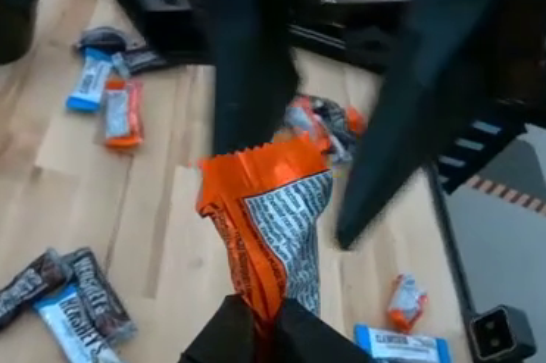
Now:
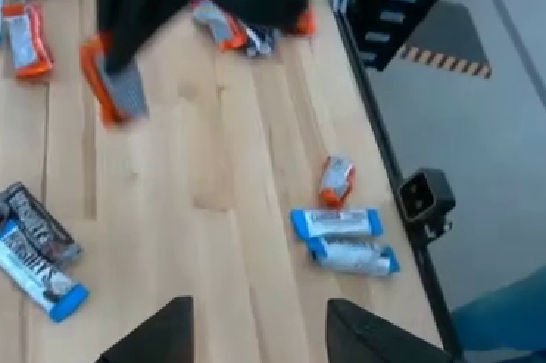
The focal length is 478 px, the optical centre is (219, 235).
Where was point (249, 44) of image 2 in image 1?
[332, 150]
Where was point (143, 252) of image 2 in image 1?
hidden
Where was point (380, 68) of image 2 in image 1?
[449, 191]
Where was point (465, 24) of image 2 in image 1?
[530, 161]
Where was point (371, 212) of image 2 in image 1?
[440, 342]
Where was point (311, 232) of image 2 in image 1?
[374, 353]
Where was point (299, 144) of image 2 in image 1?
[370, 257]
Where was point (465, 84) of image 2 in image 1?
[527, 219]
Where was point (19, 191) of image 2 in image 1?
[86, 257]
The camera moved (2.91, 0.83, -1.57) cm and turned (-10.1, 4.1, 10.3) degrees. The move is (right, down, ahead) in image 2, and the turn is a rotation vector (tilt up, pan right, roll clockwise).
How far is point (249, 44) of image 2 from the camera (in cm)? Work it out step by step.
Match in image 1: (332, 150)
Lens distortion: small
With the camera's turn undone = (332, 150) rotated by (10.1, -4.1, -10.3) degrees = (276, 45)
Shift in x = 276 − 249 = 27 px
Pixels from centre = 276 − 219 = 57 px
Depth = (focal length × move right − pixels from centre × move ahead) / shift = (478 × 2.91 − 57 × (-1.57)) / 27 = (1390.98 − (-89.49)) / 27 = 1480.47 / 27 = 54.8 cm
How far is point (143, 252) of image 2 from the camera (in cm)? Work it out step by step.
Match in image 1: hidden, so can't triangulate
Depth by eye ≈ 41.6 cm
